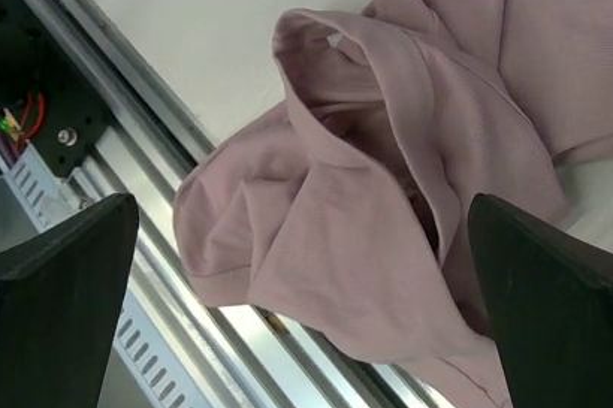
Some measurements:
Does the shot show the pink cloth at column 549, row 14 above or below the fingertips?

above

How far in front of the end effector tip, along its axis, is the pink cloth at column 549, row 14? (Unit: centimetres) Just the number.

16.1

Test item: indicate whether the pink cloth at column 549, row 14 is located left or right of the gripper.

right

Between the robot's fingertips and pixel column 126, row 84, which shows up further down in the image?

the robot's fingertips

